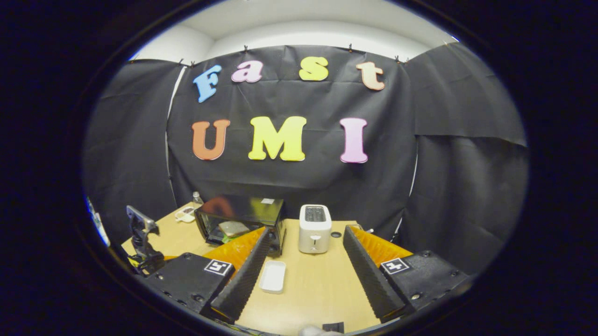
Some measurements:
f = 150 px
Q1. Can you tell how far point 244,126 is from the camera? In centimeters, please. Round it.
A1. 85cm.

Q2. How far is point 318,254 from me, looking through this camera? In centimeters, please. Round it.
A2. 53cm.

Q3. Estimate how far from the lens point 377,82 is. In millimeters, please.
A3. 736mm.

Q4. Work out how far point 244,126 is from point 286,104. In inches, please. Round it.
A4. 12in.

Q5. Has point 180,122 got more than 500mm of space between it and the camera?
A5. Yes.

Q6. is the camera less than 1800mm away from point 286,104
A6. Yes.

